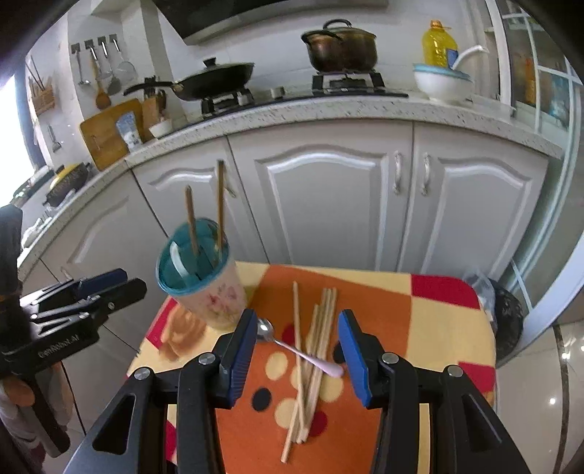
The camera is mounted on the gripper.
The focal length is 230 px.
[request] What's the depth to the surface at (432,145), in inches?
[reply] 15.1
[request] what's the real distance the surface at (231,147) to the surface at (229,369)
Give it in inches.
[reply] 22.3
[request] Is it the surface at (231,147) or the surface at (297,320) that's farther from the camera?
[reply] surface at (231,147)
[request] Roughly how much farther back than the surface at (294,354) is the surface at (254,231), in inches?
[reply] 16.4
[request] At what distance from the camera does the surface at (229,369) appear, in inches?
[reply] 2.8
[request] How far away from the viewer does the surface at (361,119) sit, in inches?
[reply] 15.4
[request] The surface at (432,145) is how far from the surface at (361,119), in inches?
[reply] 6.7
